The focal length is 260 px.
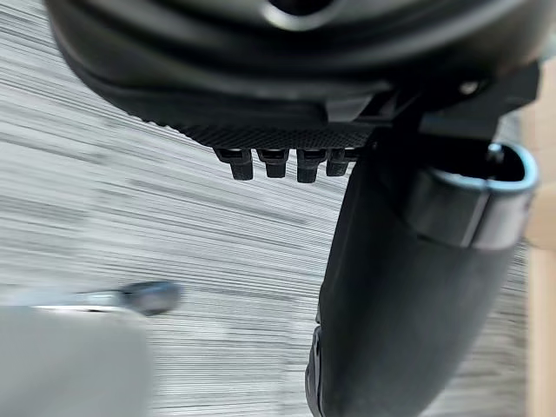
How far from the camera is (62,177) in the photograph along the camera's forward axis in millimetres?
510

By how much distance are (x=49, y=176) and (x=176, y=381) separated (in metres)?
0.49

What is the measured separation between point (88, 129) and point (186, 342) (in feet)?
1.63

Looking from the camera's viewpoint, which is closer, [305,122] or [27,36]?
[305,122]

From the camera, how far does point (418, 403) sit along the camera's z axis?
6.4cm

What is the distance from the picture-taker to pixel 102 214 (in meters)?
0.53

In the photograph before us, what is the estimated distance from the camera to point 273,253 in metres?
0.69

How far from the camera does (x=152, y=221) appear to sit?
1.852 ft

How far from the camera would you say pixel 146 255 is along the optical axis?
550 millimetres

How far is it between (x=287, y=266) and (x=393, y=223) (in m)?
0.66

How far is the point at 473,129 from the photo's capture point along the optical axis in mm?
47

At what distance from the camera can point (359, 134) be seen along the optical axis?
0.201 feet

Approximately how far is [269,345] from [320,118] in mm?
683

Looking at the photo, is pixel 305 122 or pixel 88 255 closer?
pixel 305 122

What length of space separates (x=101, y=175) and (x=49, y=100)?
18.1cm

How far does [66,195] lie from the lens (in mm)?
508

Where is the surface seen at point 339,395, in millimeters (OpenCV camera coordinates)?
(13, 47, 69)

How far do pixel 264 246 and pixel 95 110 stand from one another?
1.563 feet

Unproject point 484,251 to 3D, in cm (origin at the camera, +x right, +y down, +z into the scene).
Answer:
(3.5, 0.6, 4.7)

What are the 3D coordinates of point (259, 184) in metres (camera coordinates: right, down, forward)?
(-0.081, -0.098, 0.696)
